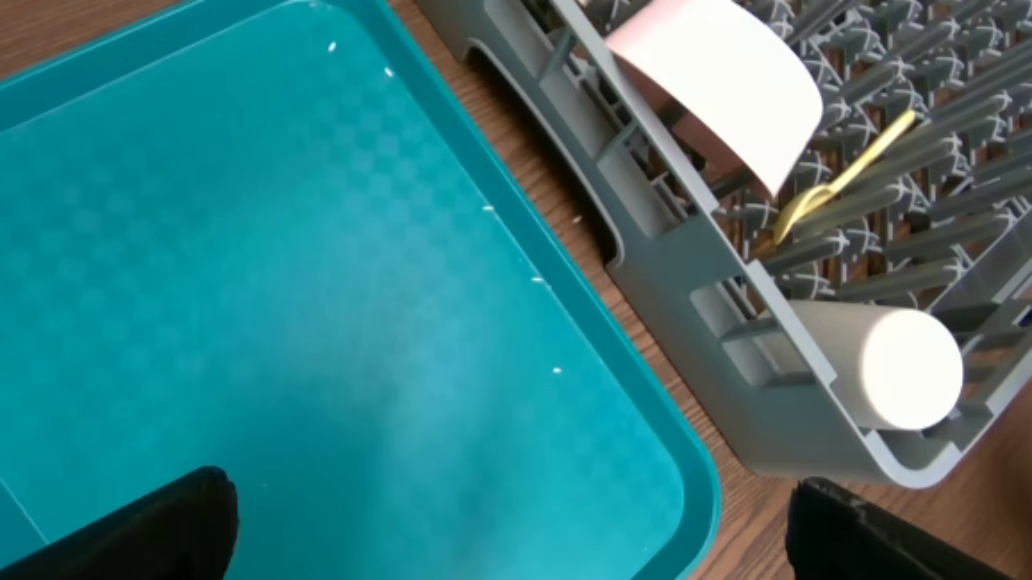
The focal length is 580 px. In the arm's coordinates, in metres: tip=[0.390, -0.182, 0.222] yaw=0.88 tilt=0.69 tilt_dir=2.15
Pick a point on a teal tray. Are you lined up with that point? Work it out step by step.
Teal tray: pixel (268, 293)
Going straight down, the gripper lands at: (409, 438)
Gap right in the picture ~ -0.076 m
Gap up in the picture ~ 0.073 m
Picture right, in the arm's axes = (cos(yaw), sin(yaw)) = (cos(0.88), sin(0.88)) = (0.637, 0.771)
Picture up, in the arm's axes = (-sin(yaw), cos(yaw)) = (-0.771, 0.637)
Move = gap right * picture right + gap up * picture up = -0.076 * (0.637, 0.771) + 0.073 * (-0.771, 0.637) = (-0.105, -0.012) m
New position = tip + move = (0.390, -0.182) + (-0.105, -0.012) = (0.285, -0.194) m
Distance to move = sqrt((-0.105)**2 + (-0.012)**2) = 0.106 m
Lined up (within 0.02 m)? 0.106 >= 0.02, so no
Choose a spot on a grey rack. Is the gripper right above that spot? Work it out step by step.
Grey rack: pixel (947, 238)
Going straight down, the gripper lands at: (409, 438)
Gap right in the picture ~ 0.336 m
Gap up in the picture ~ 0.129 m
Picture right, in the arm's axes = (cos(yaw), sin(yaw)) = (cos(0.88), sin(0.88)) = (0.637, 0.771)
Picture up, in the arm's axes = (-sin(yaw), cos(yaw)) = (-0.771, 0.637)
Move = gap right * picture right + gap up * picture up = 0.336 * (0.637, 0.771) + 0.129 * (-0.771, 0.637) = (0.115, 0.341) m
New position = tip + move = (0.390, -0.182) + (0.115, 0.341) = (0.505, 0.159) m
Distance to move = sqrt(0.115**2 + 0.341**2) = 0.360 m
Lined up (within 0.02 m)? 0.360 >= 0.02, so no
